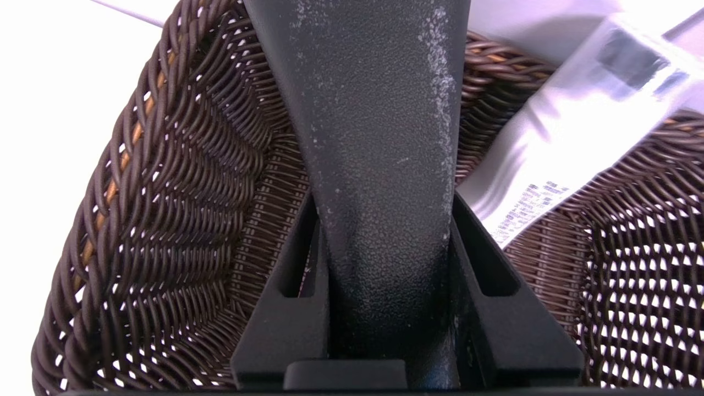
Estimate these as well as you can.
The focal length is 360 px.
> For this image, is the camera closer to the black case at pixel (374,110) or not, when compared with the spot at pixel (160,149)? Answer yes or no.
yes
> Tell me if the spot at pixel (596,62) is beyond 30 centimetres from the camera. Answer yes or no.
no
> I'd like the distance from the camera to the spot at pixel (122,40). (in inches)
9.8 inches
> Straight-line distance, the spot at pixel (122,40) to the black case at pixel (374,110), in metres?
0.263 metres
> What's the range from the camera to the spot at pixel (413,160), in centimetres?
7.6 centimetres
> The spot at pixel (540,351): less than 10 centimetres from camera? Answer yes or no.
yes
